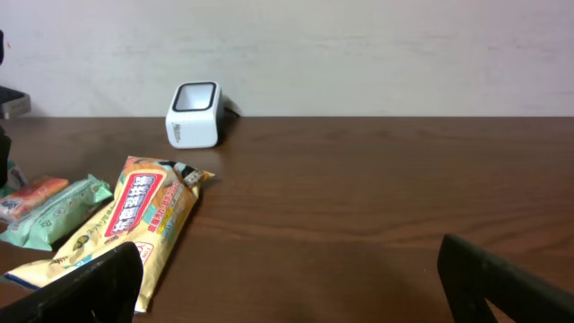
the small green packet seen at (x=48, y=222) offset from the gripper tips along pointing direction = 7.4 inches.
side shift to align with the small green packet seen at (x=48, y=222) = Left 10.3 inches.
